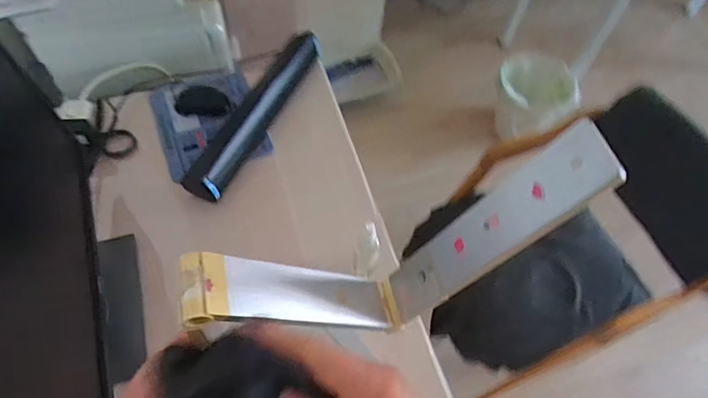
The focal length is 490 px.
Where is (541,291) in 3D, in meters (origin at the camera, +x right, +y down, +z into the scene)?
(0.445, 0.220, 1.153)

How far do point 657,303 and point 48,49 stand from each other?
1431 millimetres

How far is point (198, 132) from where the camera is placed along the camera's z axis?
95.4 cm

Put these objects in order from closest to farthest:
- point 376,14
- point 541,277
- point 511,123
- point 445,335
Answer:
point 541,277, point 445,335, point 511,123, point 376,14

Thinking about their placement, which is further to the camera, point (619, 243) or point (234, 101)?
point (619, 243)

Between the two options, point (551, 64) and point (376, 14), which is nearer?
point (551, 64)

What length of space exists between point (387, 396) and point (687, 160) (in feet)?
3.44

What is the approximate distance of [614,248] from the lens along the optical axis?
117.0 cm

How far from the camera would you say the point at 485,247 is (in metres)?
0.34

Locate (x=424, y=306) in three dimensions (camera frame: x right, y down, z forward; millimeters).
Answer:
(54, 83, 374)

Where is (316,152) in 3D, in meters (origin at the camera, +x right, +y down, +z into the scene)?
(-0.072, -0.088, 0.931)

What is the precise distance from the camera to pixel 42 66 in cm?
97.4

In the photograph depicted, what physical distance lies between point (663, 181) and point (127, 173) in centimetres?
115.5

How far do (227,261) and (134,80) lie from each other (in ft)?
2.77

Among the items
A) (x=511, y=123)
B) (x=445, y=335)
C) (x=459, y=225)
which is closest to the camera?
(x=459, y=225)

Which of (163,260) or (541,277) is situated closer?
(163,260)

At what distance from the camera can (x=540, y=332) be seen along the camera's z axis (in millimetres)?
1169

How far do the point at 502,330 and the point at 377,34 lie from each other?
135.9 centimetres

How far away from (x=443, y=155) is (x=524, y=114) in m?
0.38

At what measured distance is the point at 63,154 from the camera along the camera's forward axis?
28.92 inches

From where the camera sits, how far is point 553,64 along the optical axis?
1830 millimetres

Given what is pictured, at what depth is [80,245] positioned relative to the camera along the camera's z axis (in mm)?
703

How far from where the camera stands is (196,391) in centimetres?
25.7
